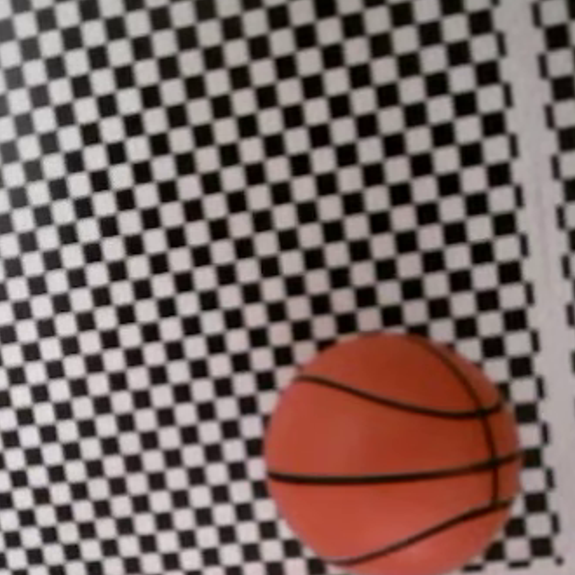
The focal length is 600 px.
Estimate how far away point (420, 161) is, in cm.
17.8
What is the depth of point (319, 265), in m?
0.187
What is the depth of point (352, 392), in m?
0.137
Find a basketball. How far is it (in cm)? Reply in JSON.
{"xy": [391, 453], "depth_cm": 13.0}
